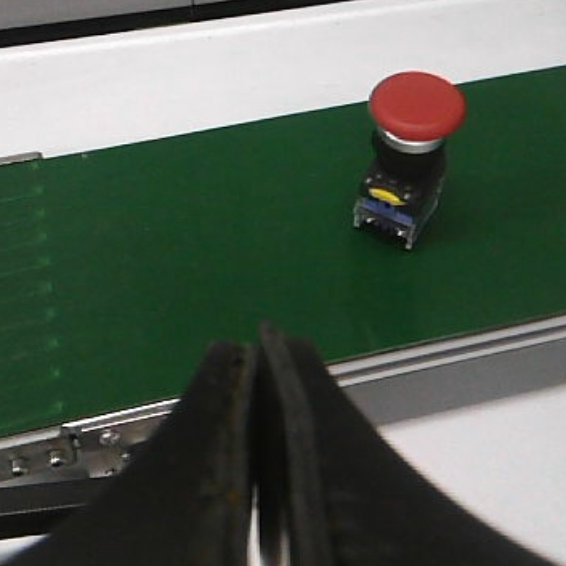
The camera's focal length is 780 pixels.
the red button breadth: 1.4 inches
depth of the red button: 12.1 inches
